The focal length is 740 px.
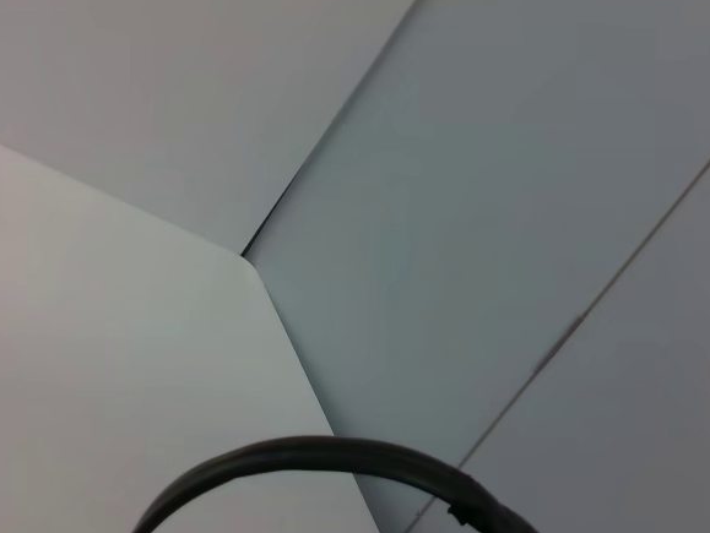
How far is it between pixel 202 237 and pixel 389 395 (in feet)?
1.014

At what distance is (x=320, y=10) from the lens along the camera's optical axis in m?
0.696

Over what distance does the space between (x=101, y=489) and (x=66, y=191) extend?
35.7 cm

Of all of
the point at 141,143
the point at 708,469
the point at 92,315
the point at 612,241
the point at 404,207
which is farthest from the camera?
the point at 141,143

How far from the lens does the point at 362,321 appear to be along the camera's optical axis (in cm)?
62.4

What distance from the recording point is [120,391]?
0.463 m

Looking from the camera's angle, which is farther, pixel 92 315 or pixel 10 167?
pixel 10 167

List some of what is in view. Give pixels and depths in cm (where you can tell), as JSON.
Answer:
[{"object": "handle", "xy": [316, 456]}, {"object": "light tiled wall", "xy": [499, 211], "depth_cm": 54.6}]

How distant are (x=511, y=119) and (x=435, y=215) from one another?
0.094 metres

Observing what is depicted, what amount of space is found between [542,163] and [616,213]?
0.259ft

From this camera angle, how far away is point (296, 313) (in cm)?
70.5

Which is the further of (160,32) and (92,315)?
(160,32)

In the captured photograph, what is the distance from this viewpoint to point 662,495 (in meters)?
0.386

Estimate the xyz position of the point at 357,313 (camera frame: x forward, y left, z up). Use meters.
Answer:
(0.634, -0.002, -0.040)

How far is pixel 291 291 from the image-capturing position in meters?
0.725

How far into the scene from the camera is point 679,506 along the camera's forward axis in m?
0.378

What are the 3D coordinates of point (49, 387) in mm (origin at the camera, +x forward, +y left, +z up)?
(425, 174, -69)

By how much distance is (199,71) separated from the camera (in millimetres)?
688
